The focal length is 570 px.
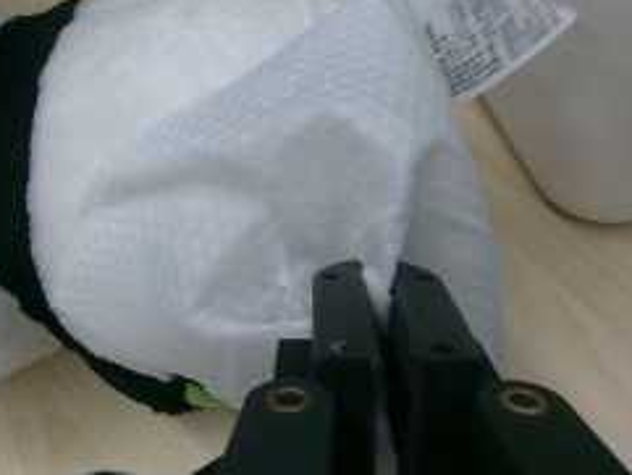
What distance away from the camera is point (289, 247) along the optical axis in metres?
0.109

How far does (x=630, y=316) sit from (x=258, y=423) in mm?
209

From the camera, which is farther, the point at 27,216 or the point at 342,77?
the point at 27,216

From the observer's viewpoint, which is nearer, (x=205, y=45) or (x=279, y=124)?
(x=279, y=124)

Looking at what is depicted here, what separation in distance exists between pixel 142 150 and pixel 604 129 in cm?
16.1

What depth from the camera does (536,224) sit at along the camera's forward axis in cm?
25.1

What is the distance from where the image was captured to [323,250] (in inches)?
4.32

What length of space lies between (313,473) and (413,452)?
0.023 m

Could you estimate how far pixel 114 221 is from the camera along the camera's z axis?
5.23 inches

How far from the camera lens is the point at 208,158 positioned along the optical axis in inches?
4.13

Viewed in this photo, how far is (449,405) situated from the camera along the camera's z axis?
2.82 inches

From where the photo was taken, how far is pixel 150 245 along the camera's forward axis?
0.413 ft

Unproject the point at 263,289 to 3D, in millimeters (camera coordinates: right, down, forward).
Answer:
(-10, 10, 109)

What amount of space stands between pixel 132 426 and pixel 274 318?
133mm

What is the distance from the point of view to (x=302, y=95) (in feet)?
0.336

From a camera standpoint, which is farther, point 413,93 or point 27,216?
point 27,216

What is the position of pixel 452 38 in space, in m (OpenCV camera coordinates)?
(0.036, -0.053, 0.153)

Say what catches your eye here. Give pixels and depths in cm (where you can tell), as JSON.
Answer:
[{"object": "white wipe", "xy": [258, 213], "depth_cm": 10.6}, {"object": "printed care label", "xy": [481, 17]}]
